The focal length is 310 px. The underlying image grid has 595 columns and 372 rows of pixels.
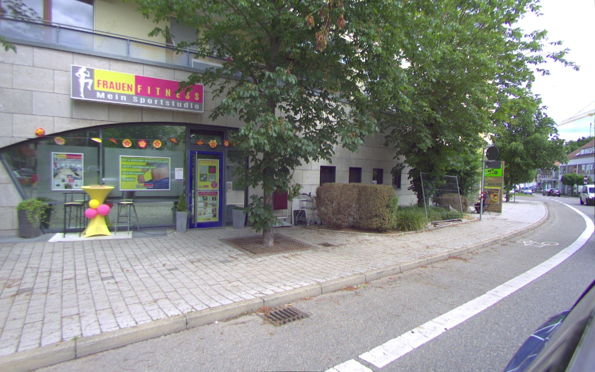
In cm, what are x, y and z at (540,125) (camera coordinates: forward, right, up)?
(2736, 2196, 490)

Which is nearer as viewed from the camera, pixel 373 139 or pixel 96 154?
pixel 96 154

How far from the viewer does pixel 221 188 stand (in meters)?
9.20

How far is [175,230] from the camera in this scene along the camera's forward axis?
8.32 metres

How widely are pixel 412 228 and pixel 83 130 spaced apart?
32.2 feet

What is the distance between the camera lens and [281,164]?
7.50 metres

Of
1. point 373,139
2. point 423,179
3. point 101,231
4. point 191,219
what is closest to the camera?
point 101,231

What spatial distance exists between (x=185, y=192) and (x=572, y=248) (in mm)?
10255

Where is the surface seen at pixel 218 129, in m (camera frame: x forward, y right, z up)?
(9.09, -2.22, 1.50)

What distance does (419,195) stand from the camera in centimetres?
1254

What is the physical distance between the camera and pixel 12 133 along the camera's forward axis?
6.88 meters

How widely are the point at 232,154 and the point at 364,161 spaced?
5.78m

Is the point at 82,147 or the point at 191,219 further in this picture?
the point at 191,219

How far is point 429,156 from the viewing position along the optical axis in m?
11.3

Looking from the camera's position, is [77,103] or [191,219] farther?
[191,219]

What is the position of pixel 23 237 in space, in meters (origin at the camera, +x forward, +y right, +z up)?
(6.75, -5.92, -1.16)

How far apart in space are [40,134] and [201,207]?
407 centimetres

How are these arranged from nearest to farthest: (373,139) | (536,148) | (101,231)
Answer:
(101,231)
(373,139)
(536,148)

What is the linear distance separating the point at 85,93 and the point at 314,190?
23.2 ft

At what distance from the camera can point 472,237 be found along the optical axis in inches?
359

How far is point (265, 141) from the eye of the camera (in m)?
5.08

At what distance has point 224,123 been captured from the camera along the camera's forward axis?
29.5 ft

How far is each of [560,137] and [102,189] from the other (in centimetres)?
3378
